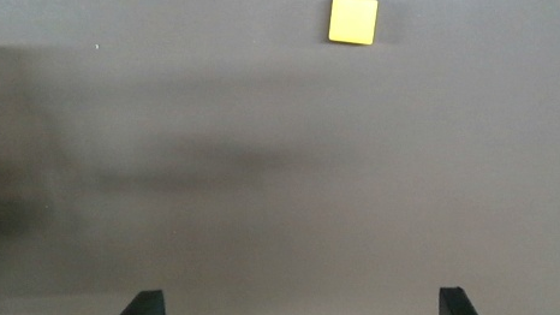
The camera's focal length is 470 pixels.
How far is the block displaced sideways from the gripper fingers?

3.9 centimetres to the right

Along the tool's pointing axis, how far past the tip is the block?

roughly 38.2 centimetres

Vertically, in the gripper's view, how far is the block from the jaws' center line?

13.9 centimetres up

